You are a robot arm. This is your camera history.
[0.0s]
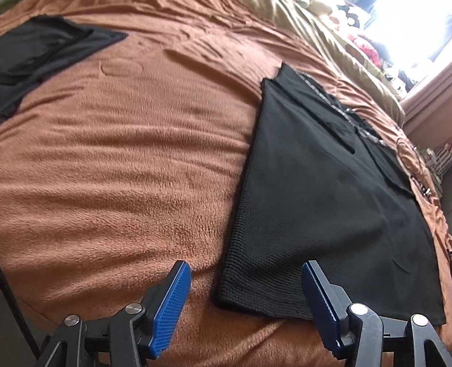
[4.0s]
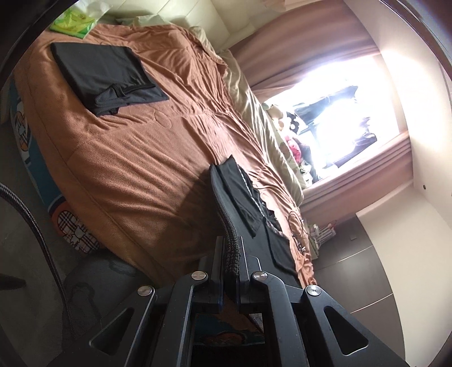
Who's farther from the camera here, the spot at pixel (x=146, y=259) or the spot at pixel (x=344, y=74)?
Between the spot at pixel (x=146, y=259) and the spot at pixel (x=344, y=74), the object deeper in the scene is the spot at pixel (x=344, y=74).
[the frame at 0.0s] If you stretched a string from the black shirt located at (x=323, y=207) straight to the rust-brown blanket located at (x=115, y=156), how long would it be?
The real-world distance between the black shirt located at (x=323, y=207) and the rust-brown blanket located at (x=115, y=156) is approximately 213 mm.
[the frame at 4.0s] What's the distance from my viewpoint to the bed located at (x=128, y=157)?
From where the picture was taken, the bed located at (x=128, y=157) is about 232 mm away.
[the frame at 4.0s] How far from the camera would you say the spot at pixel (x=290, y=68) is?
The z-distance from the camera to the spot at pixel (x=290, y=68) is 1319 mm.
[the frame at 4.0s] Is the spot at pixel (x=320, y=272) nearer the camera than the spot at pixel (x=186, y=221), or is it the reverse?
Checking the spot at pixel (x=320, y=272) against the spot at pixel (x=186, y=221), the one with less depth is the spot at pixel (x=186, y=221).
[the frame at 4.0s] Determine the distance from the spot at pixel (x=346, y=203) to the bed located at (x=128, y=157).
A straight line from the spot at pixel (x=346, y=203) to the bed located at (x=128, y=157) would be 2362 mm long.
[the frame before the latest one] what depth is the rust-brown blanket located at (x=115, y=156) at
Measured from the camera, the rust-brown blanket located at (x=115, y=156) is 164 mm away.
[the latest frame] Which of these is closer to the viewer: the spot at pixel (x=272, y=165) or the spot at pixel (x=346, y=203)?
Comparing how far the spot at pixel (x=272, y=165) and the spot at pixel (x=346, y=203) are from the camera, the nearer is the spot at pixel (x=272, y=165).
